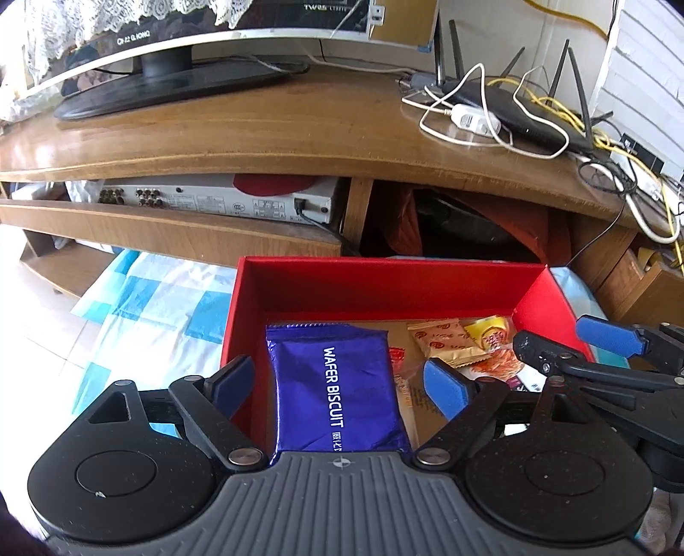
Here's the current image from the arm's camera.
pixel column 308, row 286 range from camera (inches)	10.1
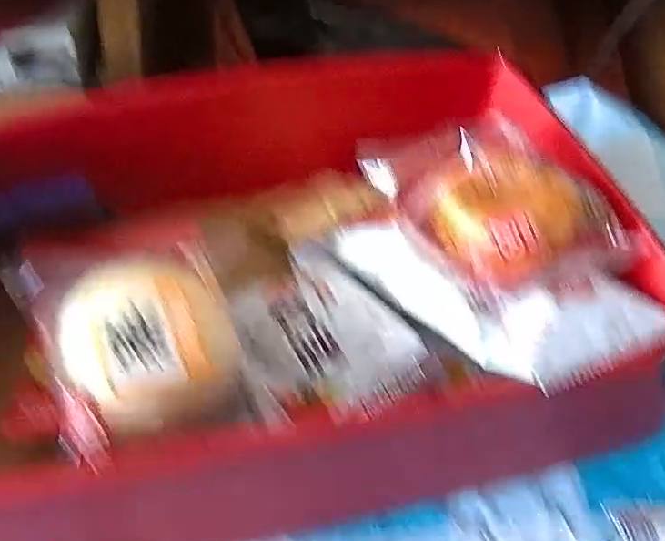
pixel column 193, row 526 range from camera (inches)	7.2
